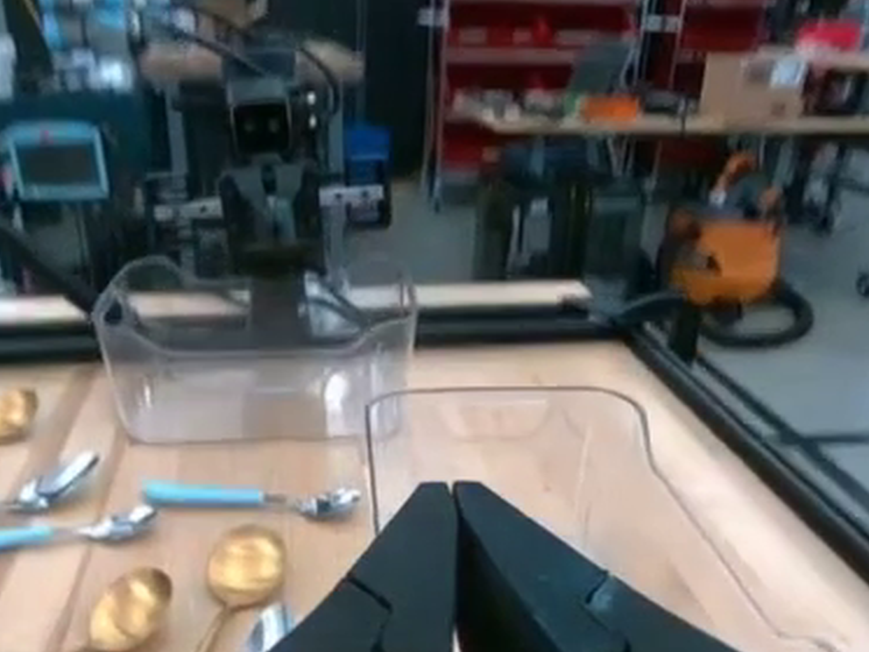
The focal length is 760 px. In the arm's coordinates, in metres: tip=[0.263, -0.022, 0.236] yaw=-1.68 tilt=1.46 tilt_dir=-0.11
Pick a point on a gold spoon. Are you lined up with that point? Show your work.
Gold spoon: pixel (129, 611)
Spot straight below the gripper: below the image
Offset right in the image ≈ -0.147 m
Offset up in the image ≈ 0.219 m
Image right, in the arm's axes = (cos(yaw), sin(yaw)) = (cos(-1.68), sin(-1.68)) = (-0.109, -0.994)
Image up, in the arm's axes = (-sin(yaw), cos(yaw)) = (0.994, -0.109)
Move = offset right × image right + offset up × image up = -0.147 × (-0.109, -0.994) + 0.219 × (0.994, -0.109) = (0.234, 0.122) m
Target = tip + move = (0.263, -0.022) + (0.234, 0.122) = (0.497, 0.100) m
Length of the move = √(0.234² + 0.122²) = 0.264 m
Lined up (within 0.02 m)? 0.264 ≥ 0.02, so no
